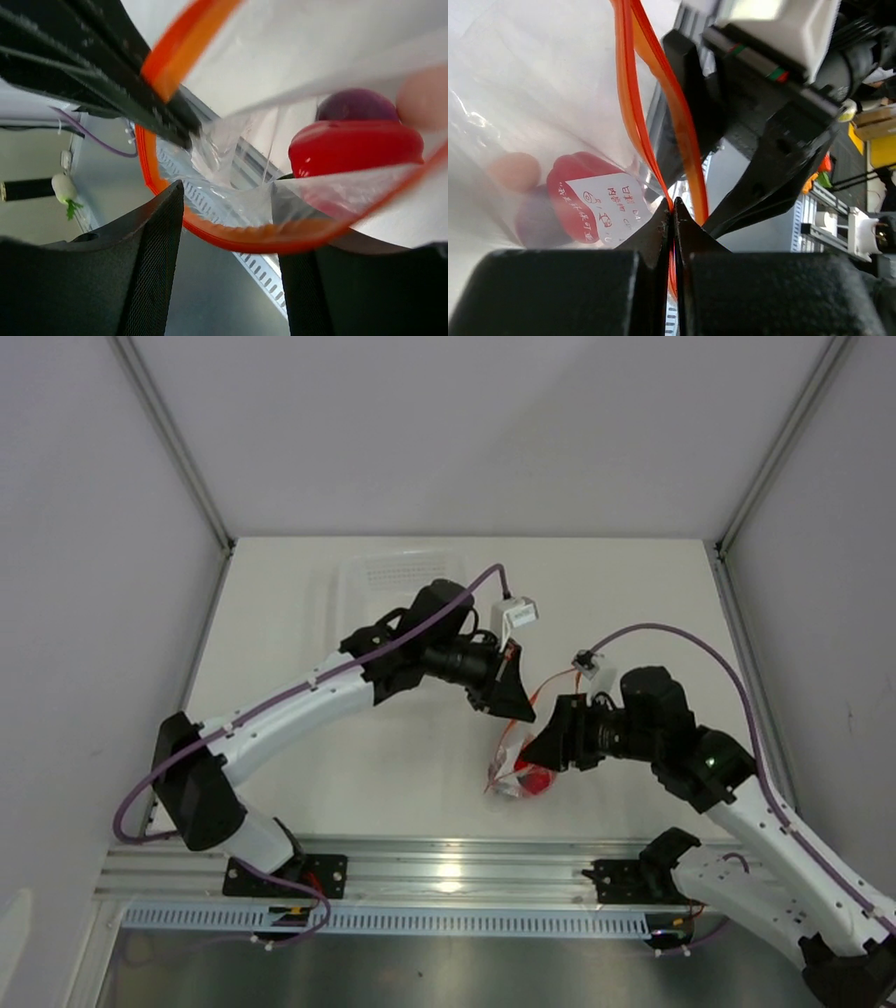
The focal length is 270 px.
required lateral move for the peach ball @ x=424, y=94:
right
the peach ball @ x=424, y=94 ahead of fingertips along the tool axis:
13.4 centimetres
